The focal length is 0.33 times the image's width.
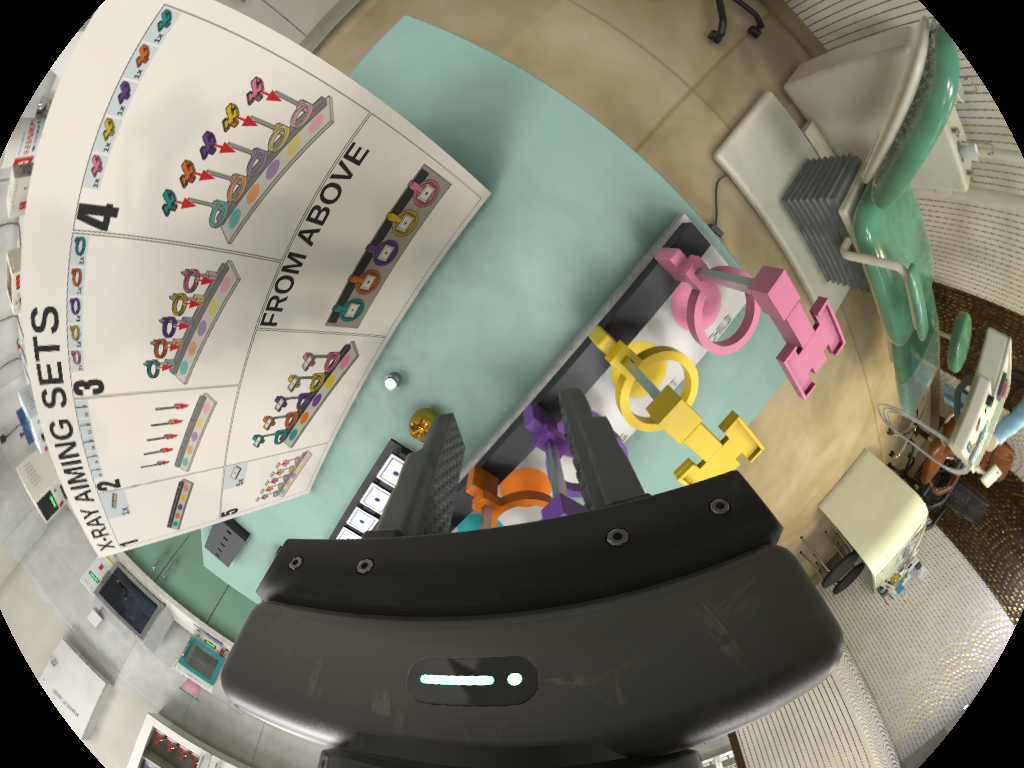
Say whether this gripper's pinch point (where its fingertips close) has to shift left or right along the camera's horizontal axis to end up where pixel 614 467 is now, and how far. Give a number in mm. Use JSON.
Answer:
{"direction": "right", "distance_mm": 30}

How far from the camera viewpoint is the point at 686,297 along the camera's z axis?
280 millimetres

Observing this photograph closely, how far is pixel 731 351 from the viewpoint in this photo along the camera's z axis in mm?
242

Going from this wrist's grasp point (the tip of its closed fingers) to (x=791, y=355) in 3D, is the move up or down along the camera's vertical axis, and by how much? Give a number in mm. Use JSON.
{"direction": "up", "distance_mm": 32}

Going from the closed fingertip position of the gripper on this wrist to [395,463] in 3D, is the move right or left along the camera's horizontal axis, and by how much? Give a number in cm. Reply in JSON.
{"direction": "left", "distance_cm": 12.5}

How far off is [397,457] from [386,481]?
0.040 m

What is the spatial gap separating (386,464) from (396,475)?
1.7cm

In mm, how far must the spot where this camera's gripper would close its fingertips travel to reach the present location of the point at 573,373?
151

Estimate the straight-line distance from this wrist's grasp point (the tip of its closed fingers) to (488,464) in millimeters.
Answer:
187

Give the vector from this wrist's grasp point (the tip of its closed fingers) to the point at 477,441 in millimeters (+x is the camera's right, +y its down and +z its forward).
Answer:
(-36, 45, 202)

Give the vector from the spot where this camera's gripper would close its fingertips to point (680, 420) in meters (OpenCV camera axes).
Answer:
(0.086, 0.002, 0.002)

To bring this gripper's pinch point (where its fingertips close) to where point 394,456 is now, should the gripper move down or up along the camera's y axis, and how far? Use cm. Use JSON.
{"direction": "down", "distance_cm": 6.1}

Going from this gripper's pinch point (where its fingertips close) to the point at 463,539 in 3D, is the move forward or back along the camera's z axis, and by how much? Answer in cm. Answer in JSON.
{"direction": "back", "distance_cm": 9.0}

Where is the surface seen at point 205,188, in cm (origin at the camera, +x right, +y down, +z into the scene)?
(-14.3, -9.1, 9.1)

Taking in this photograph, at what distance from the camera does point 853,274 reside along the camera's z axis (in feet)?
2.643

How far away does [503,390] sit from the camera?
33.1 cm

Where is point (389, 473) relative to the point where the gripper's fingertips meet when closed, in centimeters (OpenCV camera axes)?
(-13.5, 8.3, 19.8)

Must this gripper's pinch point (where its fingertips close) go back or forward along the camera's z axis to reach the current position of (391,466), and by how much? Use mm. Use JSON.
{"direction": "forward", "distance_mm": 194}

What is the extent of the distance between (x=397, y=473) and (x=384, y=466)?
0.016m

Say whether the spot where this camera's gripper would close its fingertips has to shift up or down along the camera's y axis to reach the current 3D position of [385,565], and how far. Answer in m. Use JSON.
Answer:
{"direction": "down", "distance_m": 0.020}
